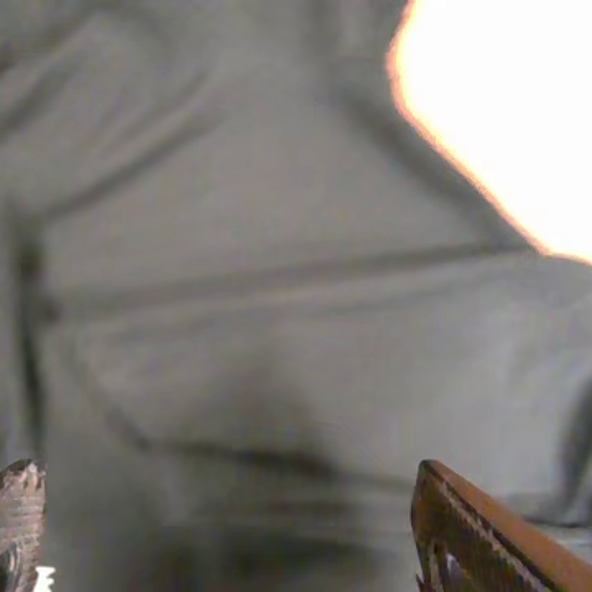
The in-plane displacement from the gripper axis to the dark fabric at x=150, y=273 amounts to 4 cm to the left and 2 cm down.
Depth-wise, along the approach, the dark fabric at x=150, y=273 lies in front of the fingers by 14 cm.
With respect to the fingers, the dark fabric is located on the left.
